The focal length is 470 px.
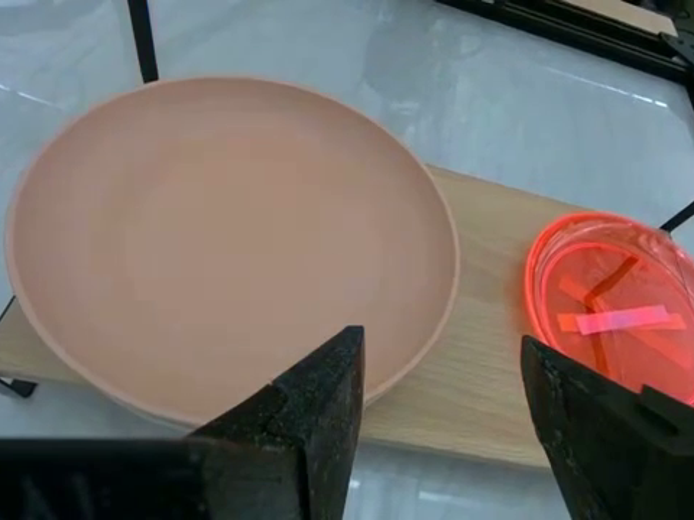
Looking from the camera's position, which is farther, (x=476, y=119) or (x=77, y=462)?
(x=476, y=119)

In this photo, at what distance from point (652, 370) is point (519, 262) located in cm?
10.4

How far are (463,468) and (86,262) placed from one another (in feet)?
0.73

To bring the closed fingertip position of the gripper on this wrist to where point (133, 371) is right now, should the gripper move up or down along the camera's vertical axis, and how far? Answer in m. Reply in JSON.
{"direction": "down", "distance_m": 0.022}

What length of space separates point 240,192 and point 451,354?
14.4 centimetres

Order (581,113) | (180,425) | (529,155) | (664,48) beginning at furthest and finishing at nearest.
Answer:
(664,48), (581,113), (529,155), (180,425)

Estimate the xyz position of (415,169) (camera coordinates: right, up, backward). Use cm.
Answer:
(3.8, 5.0, -25.8)

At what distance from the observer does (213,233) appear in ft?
0.78

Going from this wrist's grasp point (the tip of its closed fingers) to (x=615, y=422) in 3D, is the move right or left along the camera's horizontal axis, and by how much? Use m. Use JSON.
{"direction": "right", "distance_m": 0.018}

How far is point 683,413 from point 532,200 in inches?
11.61

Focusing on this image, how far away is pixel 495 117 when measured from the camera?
449mm

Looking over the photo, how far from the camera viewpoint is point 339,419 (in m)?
0.08

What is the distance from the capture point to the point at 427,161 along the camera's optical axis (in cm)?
39.8

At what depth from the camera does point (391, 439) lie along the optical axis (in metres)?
0.23

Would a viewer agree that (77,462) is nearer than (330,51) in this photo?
Yes

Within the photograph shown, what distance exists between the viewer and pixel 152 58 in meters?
0.29

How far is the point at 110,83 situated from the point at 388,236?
26.8cm

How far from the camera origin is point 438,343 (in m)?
0.26

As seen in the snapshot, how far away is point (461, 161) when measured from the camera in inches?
16.03

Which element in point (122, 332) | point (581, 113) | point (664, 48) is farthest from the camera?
point (664, 48)

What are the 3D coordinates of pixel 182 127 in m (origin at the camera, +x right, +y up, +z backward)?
(-0.085, 0.069, -0.255)

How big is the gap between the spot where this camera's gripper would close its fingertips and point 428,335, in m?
0.10

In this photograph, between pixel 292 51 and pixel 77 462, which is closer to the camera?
pixel 77 462

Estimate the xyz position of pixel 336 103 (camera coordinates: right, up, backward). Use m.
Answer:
(-0.006, 0.089, -0.271)

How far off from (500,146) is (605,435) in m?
0.40

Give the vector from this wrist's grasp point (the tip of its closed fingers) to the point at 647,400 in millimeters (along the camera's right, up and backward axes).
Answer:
(24, -1, 42)

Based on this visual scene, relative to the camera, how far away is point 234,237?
239mm
